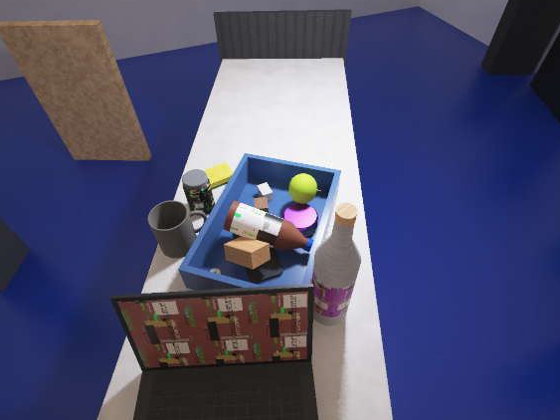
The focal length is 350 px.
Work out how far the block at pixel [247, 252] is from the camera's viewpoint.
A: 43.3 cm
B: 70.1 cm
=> B
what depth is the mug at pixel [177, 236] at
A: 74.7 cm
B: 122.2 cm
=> A
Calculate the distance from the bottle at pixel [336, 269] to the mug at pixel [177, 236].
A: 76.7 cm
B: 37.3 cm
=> B
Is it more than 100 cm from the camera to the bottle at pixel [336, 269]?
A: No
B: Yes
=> A
